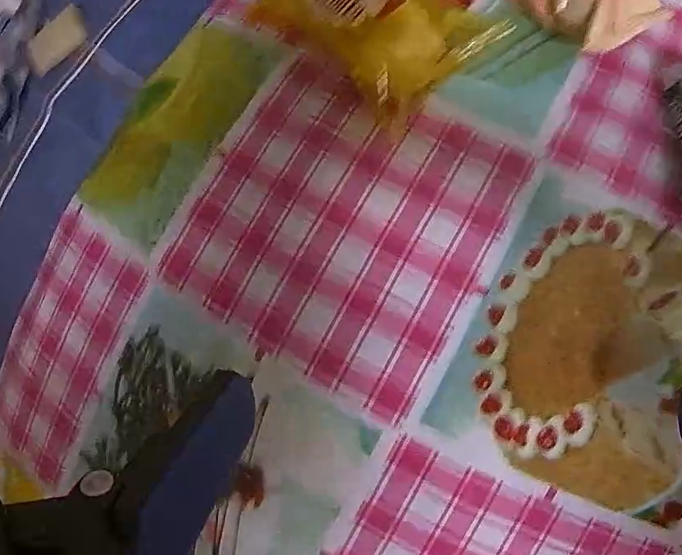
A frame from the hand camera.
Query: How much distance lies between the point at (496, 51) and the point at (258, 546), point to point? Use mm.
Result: 239 mm
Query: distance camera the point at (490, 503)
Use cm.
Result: 17.0 cm
